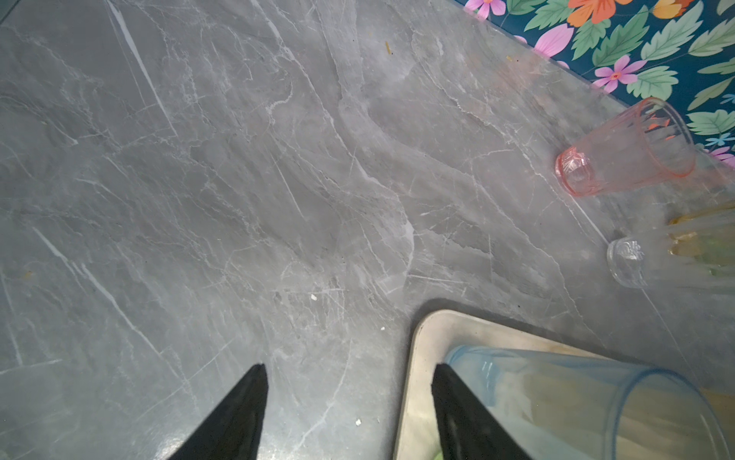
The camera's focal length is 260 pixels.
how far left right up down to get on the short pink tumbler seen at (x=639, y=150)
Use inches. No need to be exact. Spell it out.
eleven inches to the right, two inches up
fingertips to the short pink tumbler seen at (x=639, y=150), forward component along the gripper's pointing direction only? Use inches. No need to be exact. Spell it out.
eight inches
